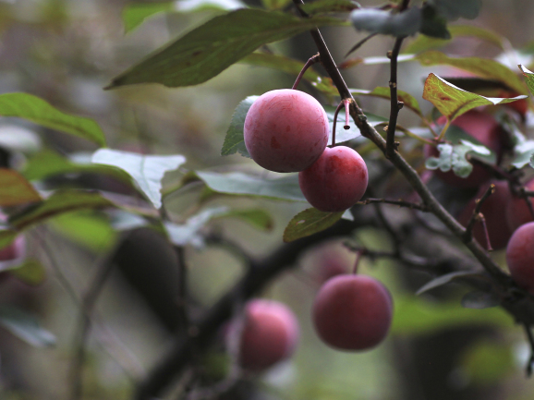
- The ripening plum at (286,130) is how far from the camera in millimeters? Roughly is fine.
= 260
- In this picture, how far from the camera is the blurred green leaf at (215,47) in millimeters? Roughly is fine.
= 248
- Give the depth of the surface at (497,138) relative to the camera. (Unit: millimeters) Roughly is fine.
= 338
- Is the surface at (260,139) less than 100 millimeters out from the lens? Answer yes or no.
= no
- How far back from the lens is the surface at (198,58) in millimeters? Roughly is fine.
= 246
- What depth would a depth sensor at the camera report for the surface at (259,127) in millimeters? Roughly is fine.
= 263
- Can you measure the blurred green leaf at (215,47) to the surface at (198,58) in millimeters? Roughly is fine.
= 6
